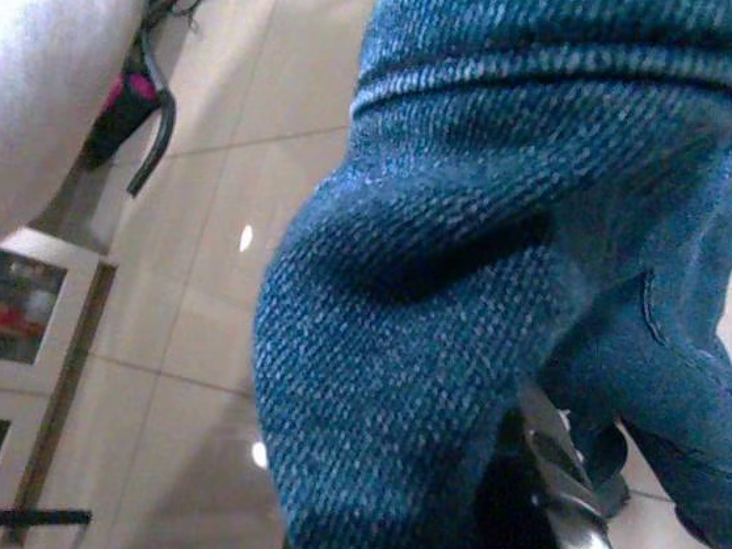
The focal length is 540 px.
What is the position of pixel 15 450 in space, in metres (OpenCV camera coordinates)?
(-0.787, 0.395, 1.184)

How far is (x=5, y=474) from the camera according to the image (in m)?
1.178

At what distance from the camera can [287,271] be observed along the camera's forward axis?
2.30 inches

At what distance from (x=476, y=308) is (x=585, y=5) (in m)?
0.031

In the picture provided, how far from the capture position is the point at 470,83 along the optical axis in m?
0.055

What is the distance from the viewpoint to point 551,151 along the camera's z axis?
0.054 meters

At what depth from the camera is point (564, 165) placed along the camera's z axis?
53 millimetres

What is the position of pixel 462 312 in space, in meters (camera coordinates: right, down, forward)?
(0.010, 0.004, 0.055)

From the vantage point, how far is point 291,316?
0.190 feet

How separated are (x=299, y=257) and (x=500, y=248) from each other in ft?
0.071

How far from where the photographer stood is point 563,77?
52 millimetres

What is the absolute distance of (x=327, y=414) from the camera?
0.056 metres

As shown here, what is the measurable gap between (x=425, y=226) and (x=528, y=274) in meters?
0.012

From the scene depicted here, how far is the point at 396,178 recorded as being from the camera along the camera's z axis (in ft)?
0.187

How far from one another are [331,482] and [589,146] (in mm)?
44

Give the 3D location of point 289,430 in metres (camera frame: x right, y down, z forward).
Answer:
(-0.008, 0.017, 0.057)
